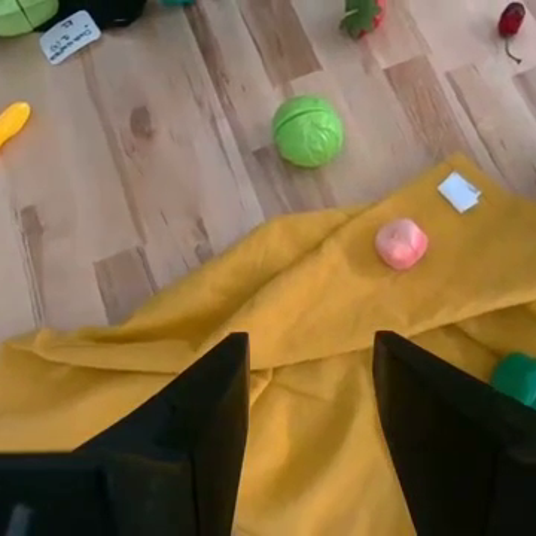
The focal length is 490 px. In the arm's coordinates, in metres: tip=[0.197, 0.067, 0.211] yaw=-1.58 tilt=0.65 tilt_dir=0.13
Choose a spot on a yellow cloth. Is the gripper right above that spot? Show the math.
Yellow cloth: pixel (277, 328)
Where the gripper would land: (321, 390)
Gap right in the image ~ -0.027 m
Gap up in the image ~ 0.039 m
Image right, in the arm's axes = (cos(yaw), sin(yaw)) = (cos(-1.58), sin(-1.58)) = (-0.009, -1.000)
Image up, in the arm's axes = (-sin(yaw), cos(yaw)) = (1.000, -0.009)
Move = gap right * image right + gap up * image up = -0.027 * (-0.009, -1.000) + 0.039 * (1.000, -0.009) = (0.039, 0.027) m
Target = tip + move = (0.197, 0.067) + (0.039, 0.027) = (0.236, 0.094) m
Length of the move = sqrt(0.039**2 + 0.027**2) = 0.047 m
Lined up (within 0.02 m)? 0.047 >= 0.02, so no
